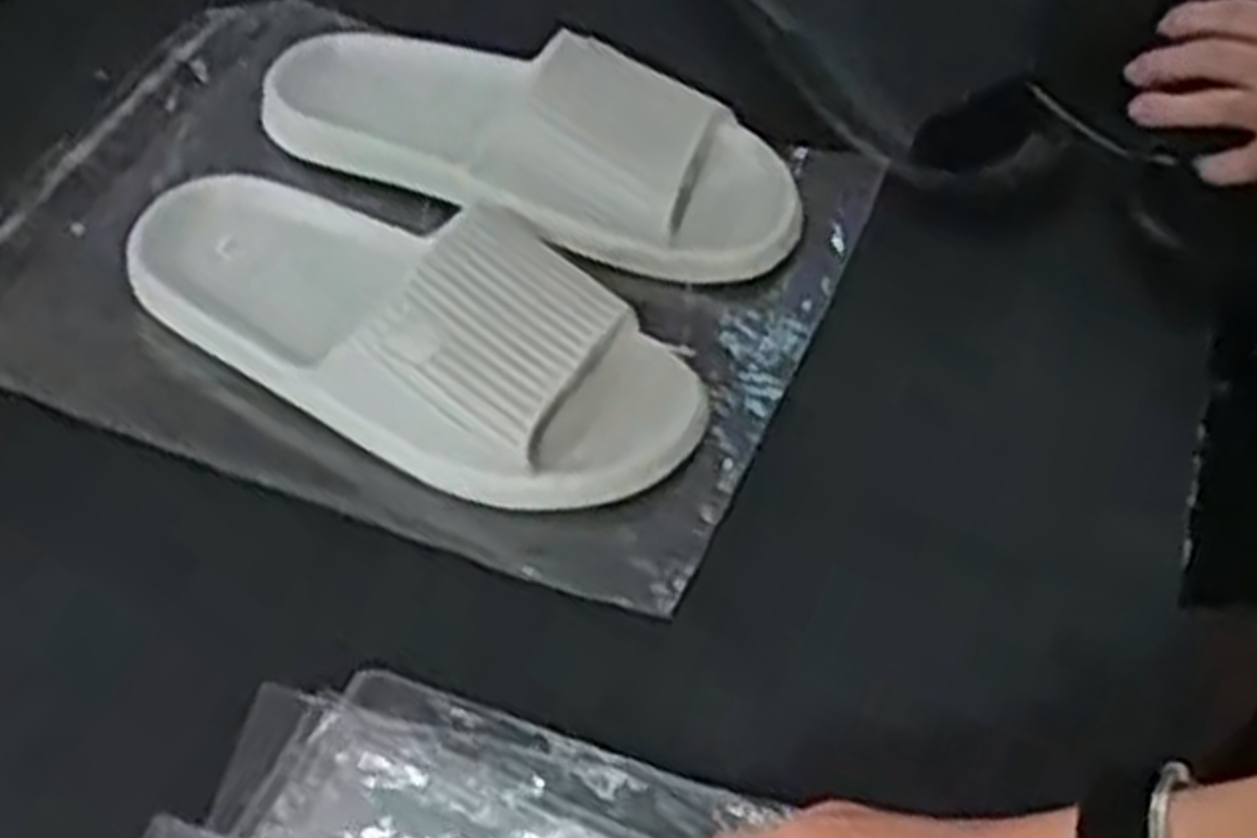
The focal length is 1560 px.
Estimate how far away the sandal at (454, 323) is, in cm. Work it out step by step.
Edge pixels: (183, 184), (666, 481)
Physical size: about 25.4 cm
Size in the image = sqrt((666 - 183)^2 + (481 - 184)^2) = 567 px
Depth = focal length * physical size / size in the image = 1560 * 25.4 / 567 = 69.9 cm
